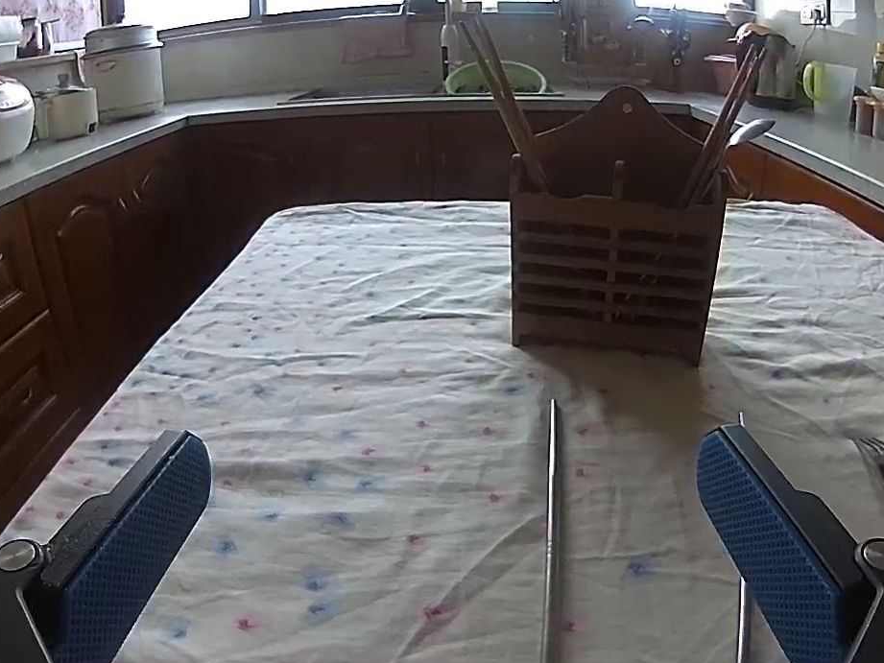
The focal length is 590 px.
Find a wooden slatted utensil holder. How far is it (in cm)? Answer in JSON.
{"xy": [612, 265], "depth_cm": 39.1}
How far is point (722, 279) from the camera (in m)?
0.525
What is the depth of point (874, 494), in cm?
24.7
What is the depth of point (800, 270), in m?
0.539
